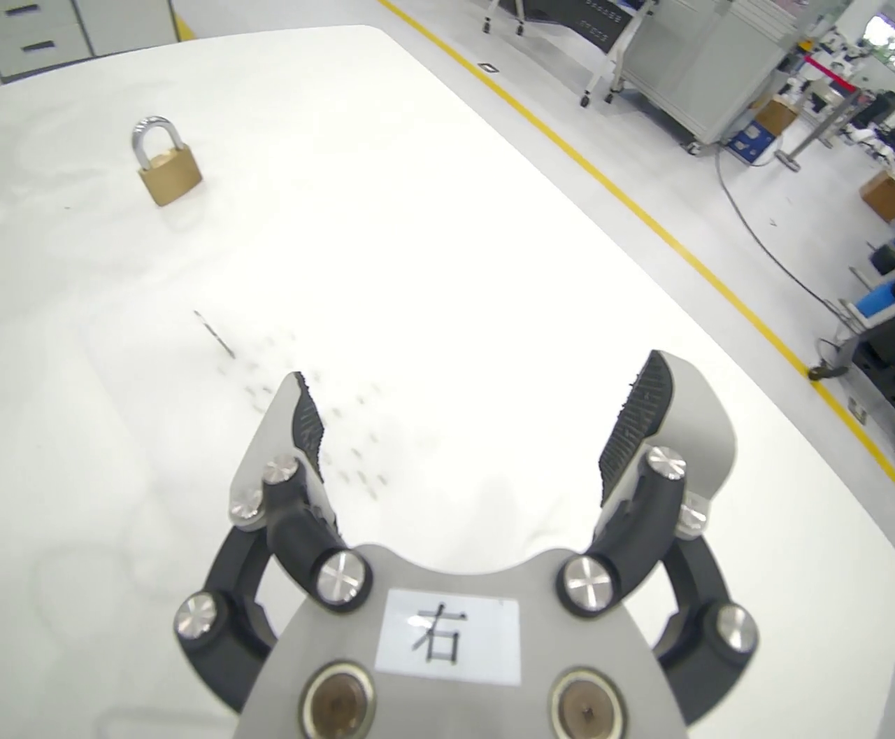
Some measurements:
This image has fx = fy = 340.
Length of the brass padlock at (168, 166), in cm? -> 6
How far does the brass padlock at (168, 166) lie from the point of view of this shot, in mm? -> 245
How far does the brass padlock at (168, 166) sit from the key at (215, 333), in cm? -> 15
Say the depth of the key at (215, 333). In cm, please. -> 22
